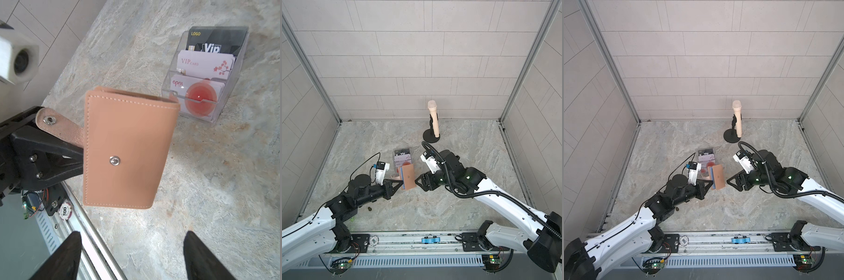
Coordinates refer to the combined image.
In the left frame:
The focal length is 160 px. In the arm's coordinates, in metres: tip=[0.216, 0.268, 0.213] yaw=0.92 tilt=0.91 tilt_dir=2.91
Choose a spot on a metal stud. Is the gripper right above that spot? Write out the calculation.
Metal stud: pixel (114, 160)
Where the gripper would land: (187, 220)
Error right in the image ≈ -0.026 m
Error up in the image ≈ 0.053 m
Image right, in the arm's axes = (cos(yaw), sin(yaw)) = (cos(0.92), sin(0.92)) = (0.606, 0.796)
Image up, in the arm's axes = (-sin(yaw), cos(yaw)) = (-0.796, 0.606)
Move = error right × image right + error up × image up = -0.026 × (0.606, 0.796) + 0.053 × (-0.796, 0.606) = (-0.058, 0.011) m
Goal = tip + move = (0.216, 0.268) + (-0.058, 0.011) = (0.158, 0.279) m
Distance to move = √((-0.058)² + 0.011²) = 0.059 m
Lined up (within 0.02 m)? 0.059 ≥ 0.02, so no
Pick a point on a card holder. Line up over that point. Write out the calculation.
Card holder: pixel (127, 150)
Where the gripper would land: (187, 220)
Error right in the image ≈ -0.014 m
Error up in the image ≈ 0.060 m
Image right, in the arm's axes = (cos(yaw), sin(yaw)) = (cos(0.92), sin(0.92)) = (0.606, 0.796)
Image up, in the arm's axes = (-sin(yaw), cos(yaw)) = (-0.796, 0.606)
Move = error right × image right + error up × image up = -0.014 × (0.606, 0.796) + 0.060 × (-0.796, 0.606) = (-0.056, 0.025) m
Goal = tip + move = (0.216, 0.268) + (-0.056, 0.025) = (0.160, 0.293) m
Distance to move = √((-0.056)² + 0.025²) = 0.061 m
Lined up to begin with (within 0.02 m)? 0.061 ≥ 0.02, so no
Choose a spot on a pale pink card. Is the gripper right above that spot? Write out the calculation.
Pale pink card: pixel (204, 64)
Where the gripper would land: (187, 220)
Error right in the image ≈ 0.063 m
Error up in the image ≈ 0.228 m
Image right, in the arm's axes = (cos(yaw), sin(yaw)) = (cos(0.92), sin(0.92)) = (0.606, 0.796)
Image up, in the arm's axes = (-sin(yaw), cos(yaw)) = (-0.796, 0.606)
Move = error right × image right + error up × image up = 0.063 × (0.606, 0.796) + 0.228 × (-0.796, 0.606) = (-0.143, 0.188) m
Goal = tip + move = (0.216, 0.268) + (-0.143, 0.188) = (0.073, 0.456) m
Distance to move = √((-0.143)² + 0.188²) = 0.236 m
Lined up (within 0.02 m)? 0.236 ≥ 0.02, so no
